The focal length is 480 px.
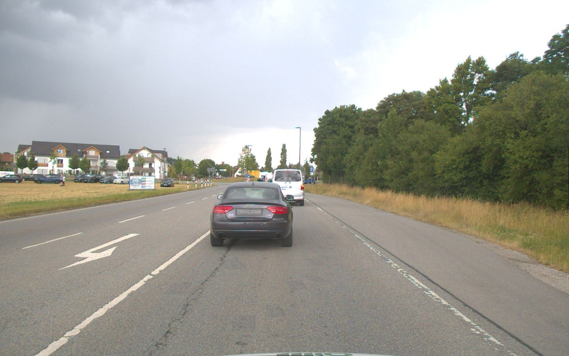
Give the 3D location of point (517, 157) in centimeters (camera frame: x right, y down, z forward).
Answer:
(1043, -77, 2183)

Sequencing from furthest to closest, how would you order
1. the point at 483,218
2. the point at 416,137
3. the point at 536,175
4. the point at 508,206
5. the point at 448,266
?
the point at 416,137, the point at 508,206, the point at 536,175, the point at 483,218, the point at 448,266

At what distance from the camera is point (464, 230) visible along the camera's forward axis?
16.2 m

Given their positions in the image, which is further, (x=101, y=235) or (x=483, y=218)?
(x=483, y=218)

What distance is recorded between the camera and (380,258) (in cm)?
924

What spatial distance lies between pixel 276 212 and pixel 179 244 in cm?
272

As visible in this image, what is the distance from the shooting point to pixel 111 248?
10.4m

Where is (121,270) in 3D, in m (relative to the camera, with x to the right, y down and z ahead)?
(-2.79, 1.51, 7.98)

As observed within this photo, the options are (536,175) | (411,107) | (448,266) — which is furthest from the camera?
(411,107)

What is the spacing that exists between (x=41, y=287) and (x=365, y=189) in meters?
35.7

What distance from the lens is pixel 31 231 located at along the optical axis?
13.7 m

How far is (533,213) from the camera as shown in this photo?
18494 mm

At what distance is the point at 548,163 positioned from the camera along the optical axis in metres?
24.3

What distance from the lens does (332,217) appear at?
741 inches

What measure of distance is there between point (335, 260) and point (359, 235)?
13.3ft

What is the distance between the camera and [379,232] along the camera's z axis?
14.1 m

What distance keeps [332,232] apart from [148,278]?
7.07 metres

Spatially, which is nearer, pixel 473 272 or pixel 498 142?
pixel 473 272

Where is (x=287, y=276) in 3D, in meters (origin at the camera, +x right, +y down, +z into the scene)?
(-0.02, 1.53, 7.55)

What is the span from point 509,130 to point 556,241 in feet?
39.8

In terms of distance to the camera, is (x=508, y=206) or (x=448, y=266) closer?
(x=448, y=266)

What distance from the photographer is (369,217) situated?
19.6m

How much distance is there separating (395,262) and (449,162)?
22.0 meters
